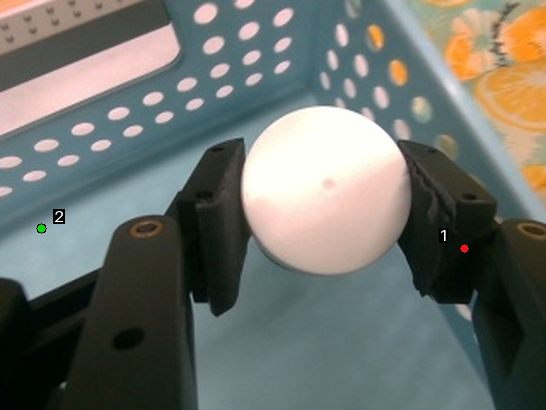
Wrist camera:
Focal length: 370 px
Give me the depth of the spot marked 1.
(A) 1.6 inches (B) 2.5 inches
(B)
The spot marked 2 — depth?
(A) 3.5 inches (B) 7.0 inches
(B)
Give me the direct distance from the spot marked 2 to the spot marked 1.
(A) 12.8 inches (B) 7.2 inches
(B)
